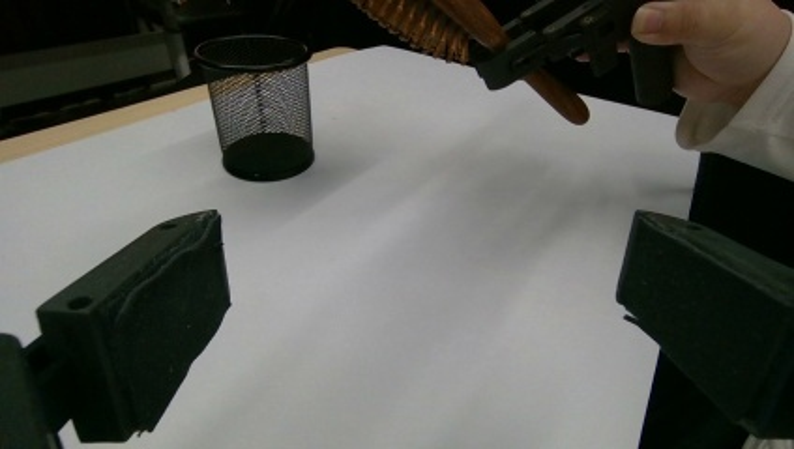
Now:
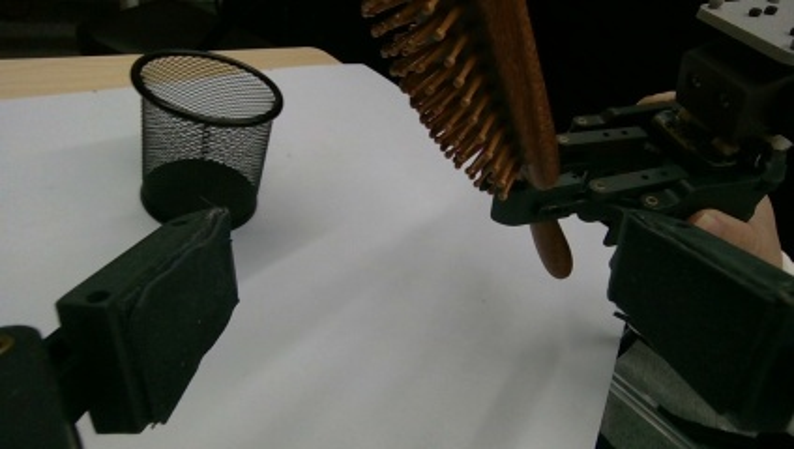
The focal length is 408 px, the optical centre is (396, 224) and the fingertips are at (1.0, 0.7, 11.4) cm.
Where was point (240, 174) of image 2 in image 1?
[295, 136]
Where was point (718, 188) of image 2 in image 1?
out of view
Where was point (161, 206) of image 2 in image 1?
[240, 167]
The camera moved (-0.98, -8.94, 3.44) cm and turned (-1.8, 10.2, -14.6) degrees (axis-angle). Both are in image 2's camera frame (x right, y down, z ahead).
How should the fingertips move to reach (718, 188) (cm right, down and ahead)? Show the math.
Same point in image 1: out of view, so can't triangulate
Depth by eye ≈ 18.5 cm
Right of the camera ≈ 14.8 cm
Down from the camera ≈ -1.7 cm
From the fingertips = (right, down, depth) - fingertips = (14.8, -1.7, 18.5) - (1.0, 0.7, 11.4) = (13.8, -2.4, 7.1) cm
Between the fingers? no
